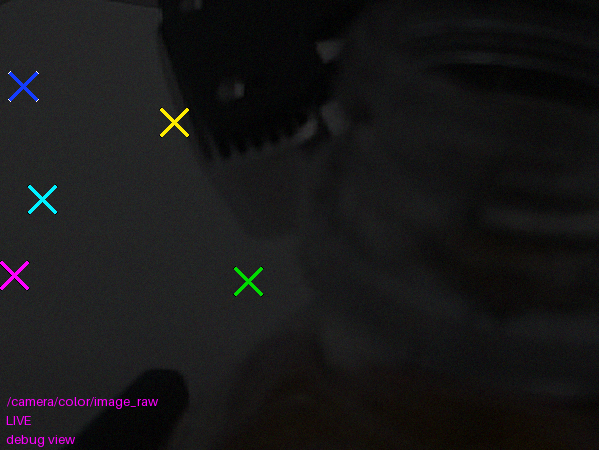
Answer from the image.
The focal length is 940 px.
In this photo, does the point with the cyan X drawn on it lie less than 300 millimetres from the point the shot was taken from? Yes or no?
no
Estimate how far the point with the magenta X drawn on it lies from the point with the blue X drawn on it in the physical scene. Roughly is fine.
roughly 218 millimetres
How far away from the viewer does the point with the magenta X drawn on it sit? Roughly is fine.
roughly 410 millimetres
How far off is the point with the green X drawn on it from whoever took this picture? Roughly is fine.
roughly 407 millimetres
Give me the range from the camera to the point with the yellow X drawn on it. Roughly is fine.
roughly 551 millimetres
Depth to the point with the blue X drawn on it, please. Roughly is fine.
roughly 594 millimetres
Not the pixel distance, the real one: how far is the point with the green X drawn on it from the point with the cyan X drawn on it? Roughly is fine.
roughly 124 millimetres
